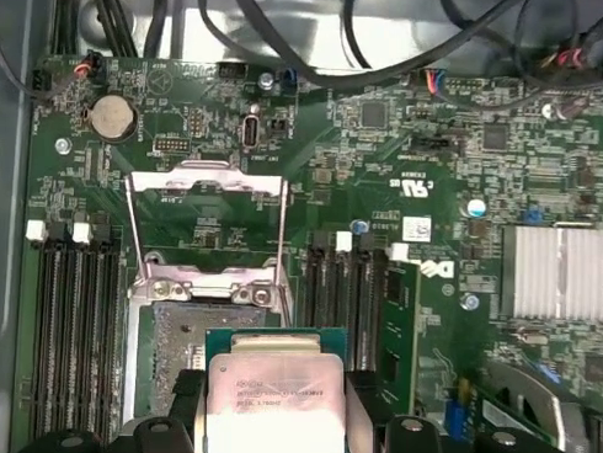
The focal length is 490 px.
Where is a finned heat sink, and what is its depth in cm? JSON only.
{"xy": [561, 273], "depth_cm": 21.5}
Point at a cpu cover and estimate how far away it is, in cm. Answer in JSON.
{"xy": [206, 177], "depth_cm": 22.7}
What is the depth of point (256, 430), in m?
0.151
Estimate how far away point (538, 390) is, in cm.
16.9
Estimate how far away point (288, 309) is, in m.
0.224
